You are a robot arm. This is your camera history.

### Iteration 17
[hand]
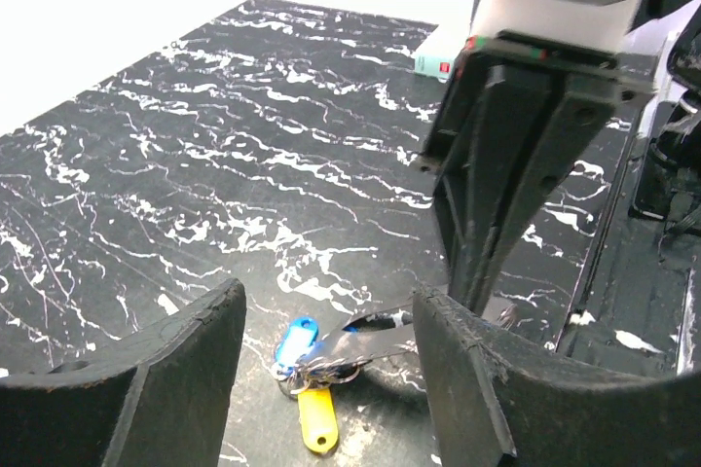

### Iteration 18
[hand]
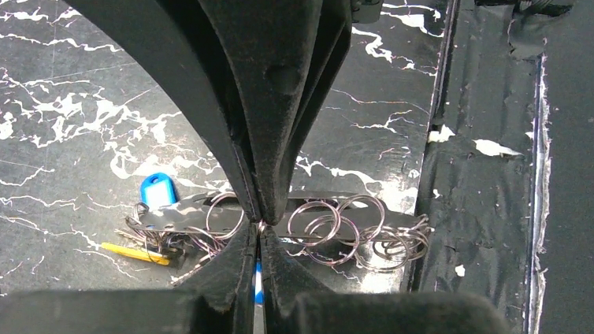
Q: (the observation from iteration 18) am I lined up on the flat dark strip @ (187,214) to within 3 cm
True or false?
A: false
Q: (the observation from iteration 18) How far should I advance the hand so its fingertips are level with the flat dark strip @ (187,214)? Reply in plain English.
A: 3.5 cm along the approach axis.
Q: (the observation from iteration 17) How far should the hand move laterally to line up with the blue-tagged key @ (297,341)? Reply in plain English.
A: 2.5 cm left or so.
